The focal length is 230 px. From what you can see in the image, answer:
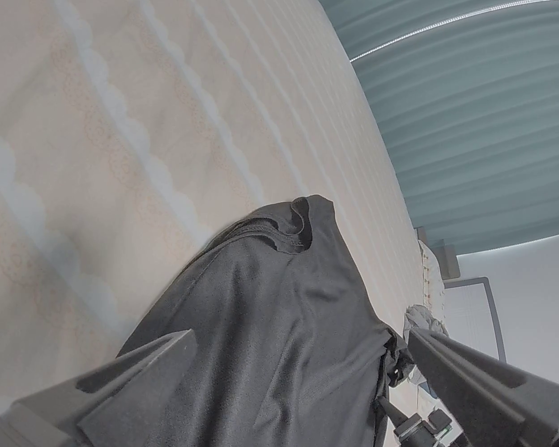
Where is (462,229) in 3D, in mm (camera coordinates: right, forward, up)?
(1449, 1508, -50)

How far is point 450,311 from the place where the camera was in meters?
1.27

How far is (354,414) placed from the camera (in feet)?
0.86

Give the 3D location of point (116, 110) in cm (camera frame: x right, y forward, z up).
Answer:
(-10.4, 12.1, 7.1)

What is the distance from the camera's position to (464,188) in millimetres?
1293

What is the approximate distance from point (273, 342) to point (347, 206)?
283 millimetres

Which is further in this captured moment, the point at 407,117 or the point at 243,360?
the point at 407,117

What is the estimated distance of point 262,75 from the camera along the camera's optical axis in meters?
0.27

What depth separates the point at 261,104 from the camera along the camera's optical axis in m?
0.25

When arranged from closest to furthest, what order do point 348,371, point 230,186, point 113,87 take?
point 113,87 < point 230,186 < point 348,371

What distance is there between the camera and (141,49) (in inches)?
5.39

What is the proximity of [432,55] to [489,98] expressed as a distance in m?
0.42

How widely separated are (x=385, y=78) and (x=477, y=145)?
28.21 inches

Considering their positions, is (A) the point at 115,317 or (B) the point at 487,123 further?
(B) the point at 487,123

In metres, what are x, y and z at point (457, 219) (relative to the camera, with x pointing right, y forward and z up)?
(1.349, 1.465, 0.025)

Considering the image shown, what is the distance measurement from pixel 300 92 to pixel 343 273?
0.29 m

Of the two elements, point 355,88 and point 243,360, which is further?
point 355,88

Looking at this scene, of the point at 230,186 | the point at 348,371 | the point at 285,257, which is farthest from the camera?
the point at 348,371

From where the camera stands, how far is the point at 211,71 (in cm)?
19.4

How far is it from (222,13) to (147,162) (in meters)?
0.24

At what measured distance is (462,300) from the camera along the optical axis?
50.27 inches

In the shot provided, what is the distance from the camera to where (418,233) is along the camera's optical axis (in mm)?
1648

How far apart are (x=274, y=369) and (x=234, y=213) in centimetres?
13.3
